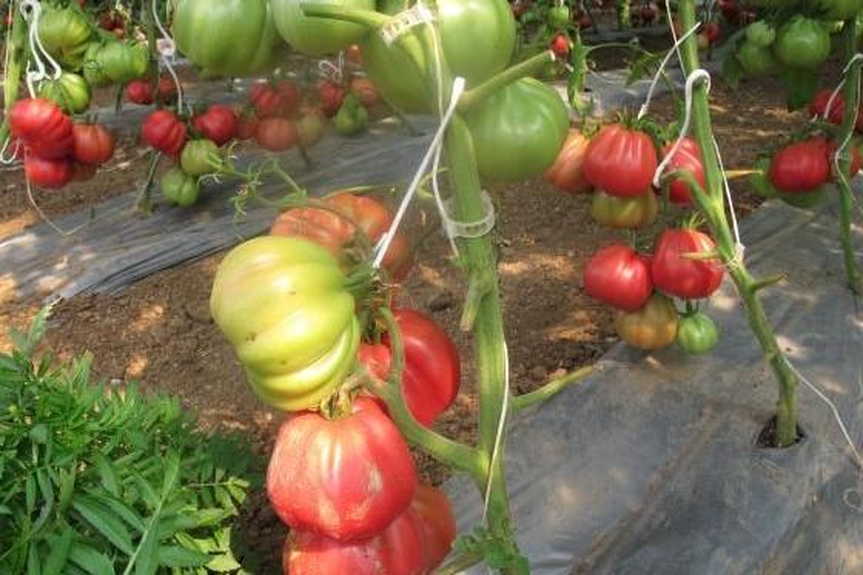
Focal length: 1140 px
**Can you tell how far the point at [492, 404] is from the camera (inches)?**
26.5 inches.

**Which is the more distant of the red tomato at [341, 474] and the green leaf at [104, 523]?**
The green leaf.

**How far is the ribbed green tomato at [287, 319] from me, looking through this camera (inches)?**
23.3 inches.

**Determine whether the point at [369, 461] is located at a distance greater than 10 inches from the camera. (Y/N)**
Y.

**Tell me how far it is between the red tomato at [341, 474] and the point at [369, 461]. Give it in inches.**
0.7 inches.

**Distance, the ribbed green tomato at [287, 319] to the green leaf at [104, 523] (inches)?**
9.6 inches.

